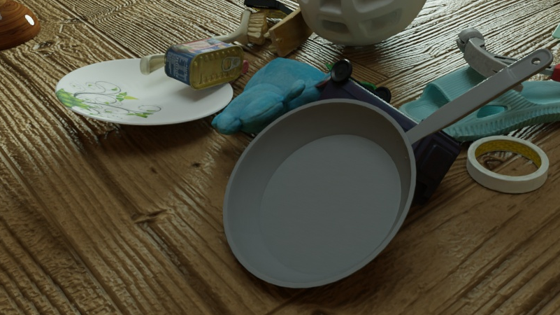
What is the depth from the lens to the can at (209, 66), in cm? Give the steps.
Opposite edges: (164, 71), (244, 56)
Physical span across the line of sight ≈ 11.5 cm
Apparent span = √((244 - 164)² + (71 - 56)²) = 81 px
Focal length ≈ 640 px
Depth = focal length × physical span / apparent span = 640 × 11.5 / 81 = 90.9 cm
